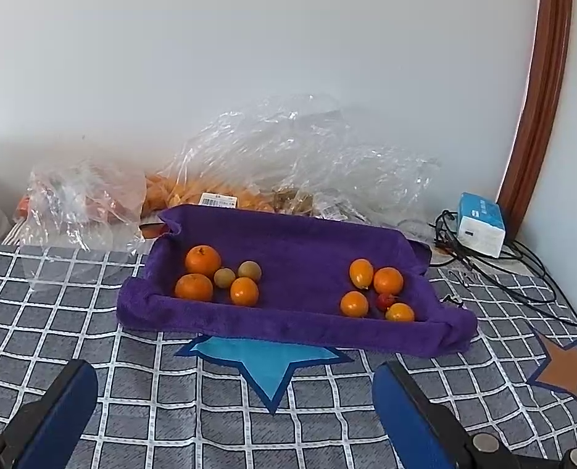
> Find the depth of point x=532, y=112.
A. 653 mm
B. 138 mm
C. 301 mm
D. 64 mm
A
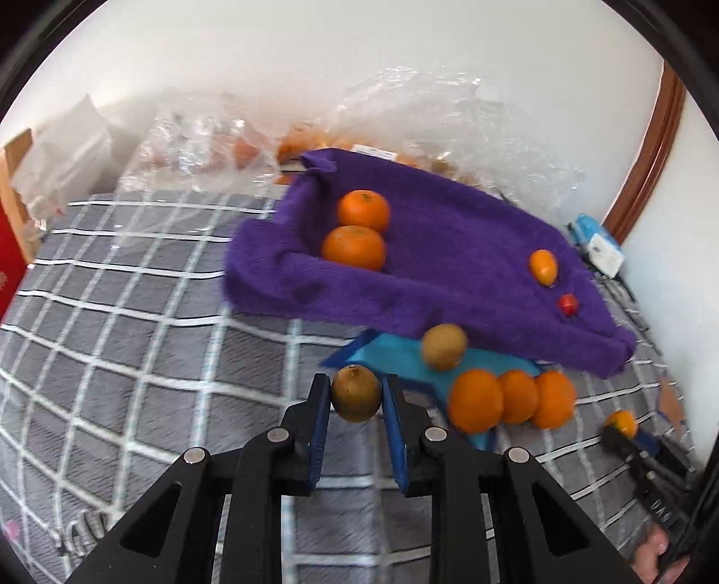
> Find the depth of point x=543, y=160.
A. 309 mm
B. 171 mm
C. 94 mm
A
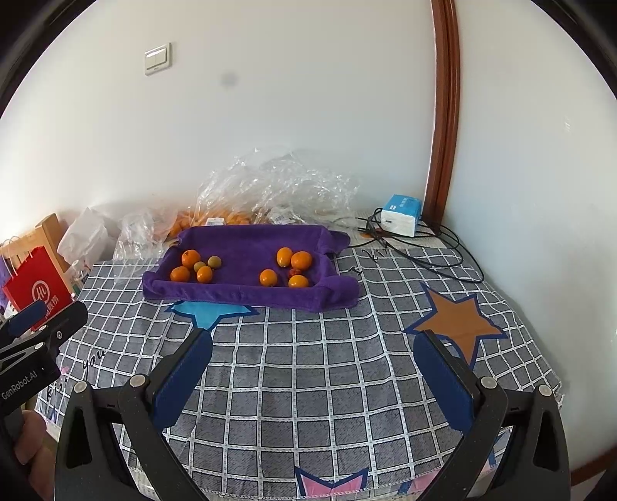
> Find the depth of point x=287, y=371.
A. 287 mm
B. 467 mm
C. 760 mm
A
